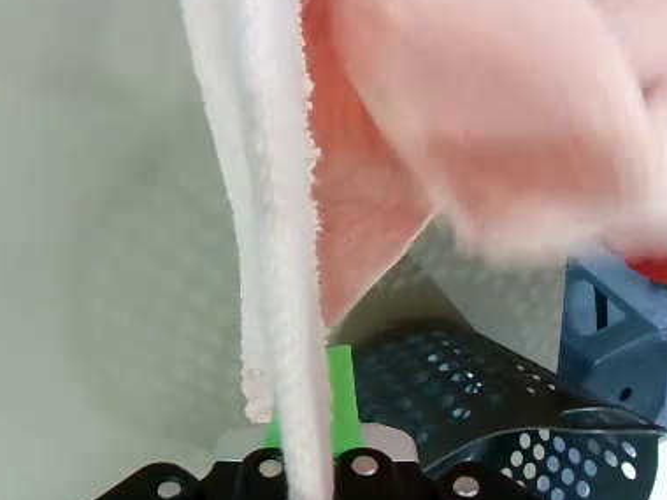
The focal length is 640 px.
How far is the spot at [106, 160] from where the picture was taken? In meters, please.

About 0.433 meters.

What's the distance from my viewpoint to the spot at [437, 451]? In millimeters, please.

About 342 millimeters.

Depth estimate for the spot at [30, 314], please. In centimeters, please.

About 44.8 centimeters.

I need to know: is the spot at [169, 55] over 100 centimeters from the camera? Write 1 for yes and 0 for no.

0

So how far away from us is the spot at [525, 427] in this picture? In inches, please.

About 13.0 inches.

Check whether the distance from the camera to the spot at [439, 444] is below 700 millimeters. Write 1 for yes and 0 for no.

1

